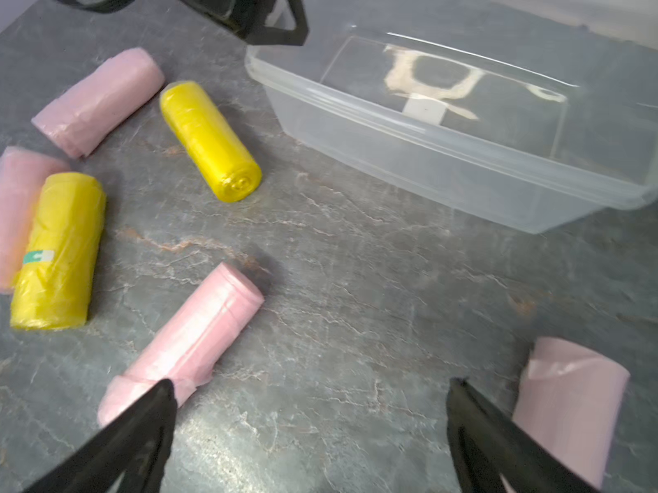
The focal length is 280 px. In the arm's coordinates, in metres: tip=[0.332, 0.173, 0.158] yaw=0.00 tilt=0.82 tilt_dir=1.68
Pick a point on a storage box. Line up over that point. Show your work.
Storage box: pixel (513, 108)
Going straight down, the gripper lands at: (328, 371)
Error right in the picture ≈ 0.196 m
Error up in the picture ≈ 0.237 m
Picture right, in the arm's axes = (cos(yaw), sin(yaw)) = (cos(0.00), sin(0.00)) = (1.000, 0.000)
Picture up, in the arm's axes = (-sin(yaw), cos(yaw)) = (0.000, 1.000)
Move = error right × picture right + error up × picture up = 0.196 × (1.000, 0.000) + 0.237 × (0.000, 1.000) = (0.196, 0.237) m
Goal = tip + move = (0.332, 0.173) + (0.196, 0.237) = (0.528, 0.410) m
Distance to move = √(0.196² + 0.237²) = 0.308 m
Lined up before moving (within 0.02 m)? 0.308 ≥ 0.02, so no
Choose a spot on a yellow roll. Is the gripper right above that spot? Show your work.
Yellow roll: pixel (230, 171)
Going straight down, the gripper lands at: (328, 371)
Error right in the picture ≈ -0.085 m
Error up in the picture ≈ 0.157 m
Picture right, in the arm's axes = (cos(yaw), sin(yaw)) = (cos(0.00), sin(0.00)) = (1.000, 0.000)
Picture up, in the arm's axes = (-sin(yaw), cos(yaw)) = (0.000, 1.000)
Move = error right × picture right + error up × picture up = -0.085 × (1.000, 0.000) + 0.157 × (0.000, 1.000) = (-0.085, 0.157) m
Goal = tip + move = (0.332, 0.173) + (-0.085, 0.157) = (0.247, 0.330) m
Distance to move = √((-0.085)² + 0.157²) = 0.179 m
Lined up (within 0.02 m)? 0.179 ≥ 0.02, so no
